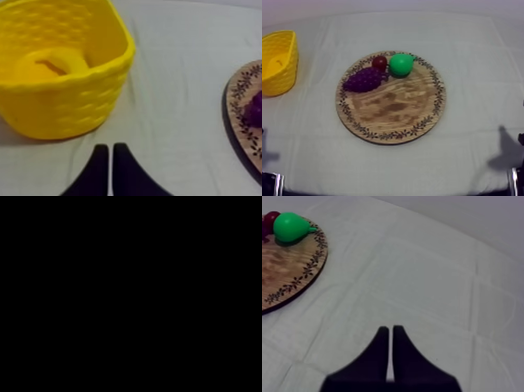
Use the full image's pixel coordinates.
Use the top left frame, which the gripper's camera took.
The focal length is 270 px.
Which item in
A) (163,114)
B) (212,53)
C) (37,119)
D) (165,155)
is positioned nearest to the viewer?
(37,119)

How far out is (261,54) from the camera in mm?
520

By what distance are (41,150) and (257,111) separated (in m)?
0.302

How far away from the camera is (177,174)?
319 millimetres

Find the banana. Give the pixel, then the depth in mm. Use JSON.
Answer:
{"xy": [55, 62], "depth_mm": 443}

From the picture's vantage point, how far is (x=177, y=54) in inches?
19.67

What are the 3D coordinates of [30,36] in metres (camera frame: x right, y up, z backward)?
(-0.171, 0.107, -0.433)

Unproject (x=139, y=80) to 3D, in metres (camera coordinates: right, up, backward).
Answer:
(0.015, 0.029, -0.444)

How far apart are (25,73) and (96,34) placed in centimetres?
13.4

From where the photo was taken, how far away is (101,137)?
14.02 inches

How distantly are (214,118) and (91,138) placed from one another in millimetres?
181

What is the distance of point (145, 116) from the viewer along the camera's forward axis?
388 millimetres

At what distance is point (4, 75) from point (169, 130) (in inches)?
10.28

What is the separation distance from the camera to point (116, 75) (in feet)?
0.974

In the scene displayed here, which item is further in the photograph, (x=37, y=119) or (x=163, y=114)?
(x=163, y=114)

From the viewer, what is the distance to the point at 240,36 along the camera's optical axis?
1.846ft

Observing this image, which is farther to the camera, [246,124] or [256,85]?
[256,85]

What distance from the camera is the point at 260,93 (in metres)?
0.367
